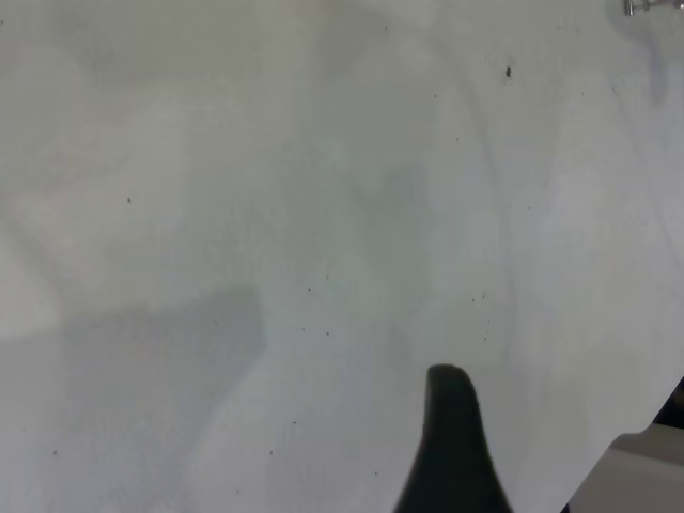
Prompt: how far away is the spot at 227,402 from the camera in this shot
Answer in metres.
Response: Approximately 0.192 m.

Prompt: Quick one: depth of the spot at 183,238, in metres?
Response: Approximately 0.177 m.

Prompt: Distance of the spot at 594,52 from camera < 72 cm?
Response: yes

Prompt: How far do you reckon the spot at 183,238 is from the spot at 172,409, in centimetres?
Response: Around 4.7 cm.

